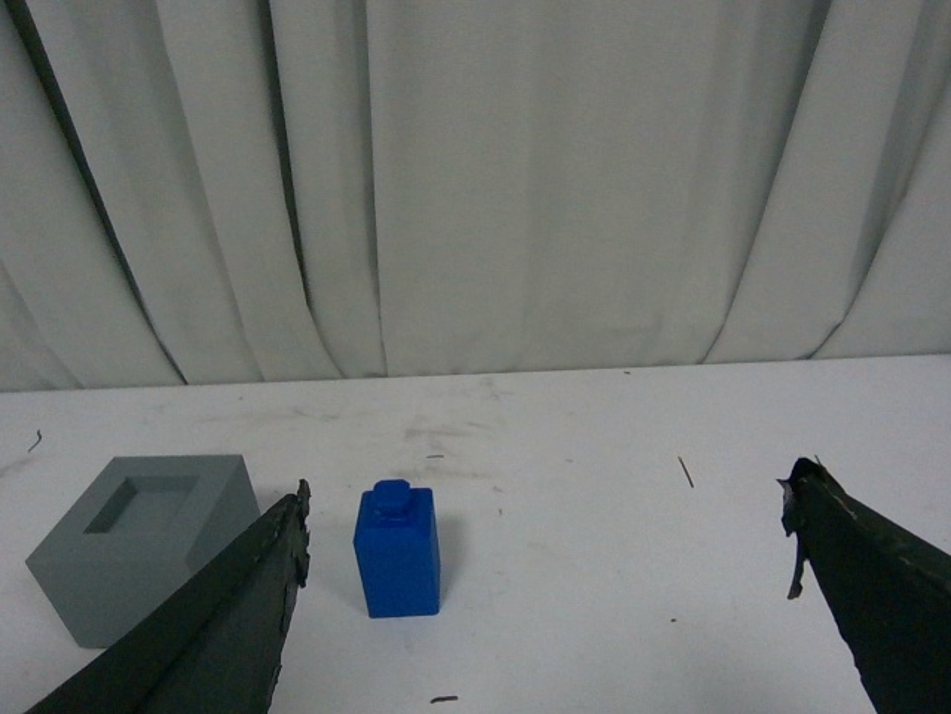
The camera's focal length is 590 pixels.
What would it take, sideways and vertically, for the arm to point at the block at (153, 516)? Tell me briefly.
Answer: That's 8.3in to the left and 7.8in down.
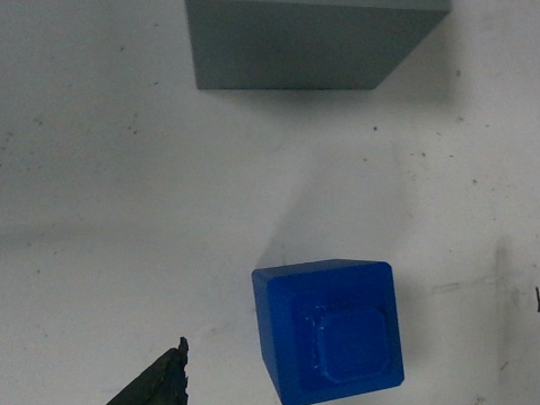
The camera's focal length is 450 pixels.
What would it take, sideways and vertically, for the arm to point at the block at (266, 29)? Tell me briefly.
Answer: That's 1.0in to the left and 2.3in up.
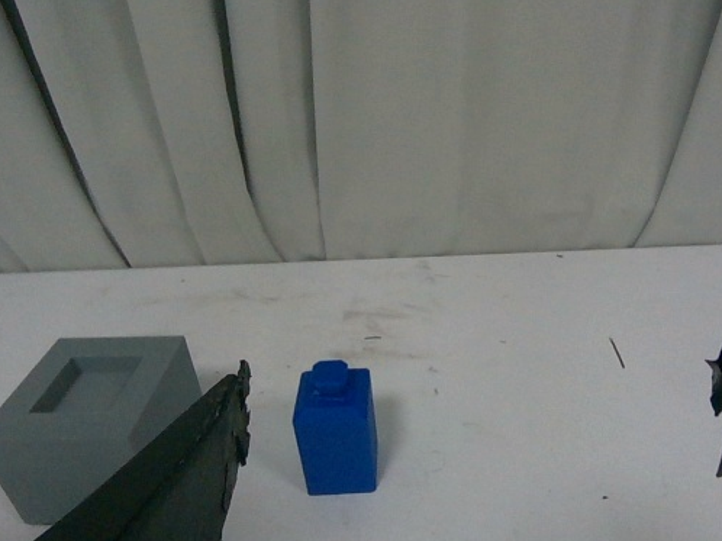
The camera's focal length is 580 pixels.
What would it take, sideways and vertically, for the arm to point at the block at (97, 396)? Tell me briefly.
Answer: That's 8.4in to the left and 7.8in down.
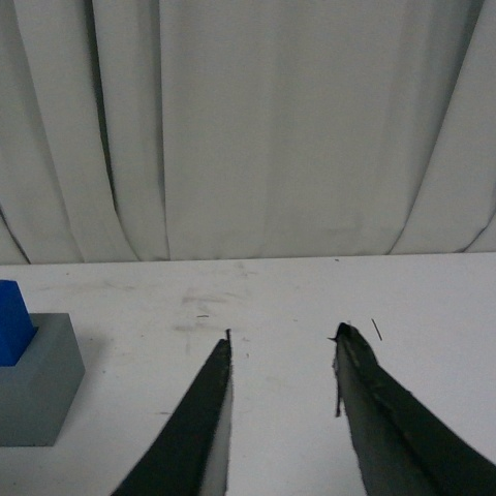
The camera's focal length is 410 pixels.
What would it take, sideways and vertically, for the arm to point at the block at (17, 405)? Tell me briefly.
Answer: That's 7.3in to the left and 8.1in down.
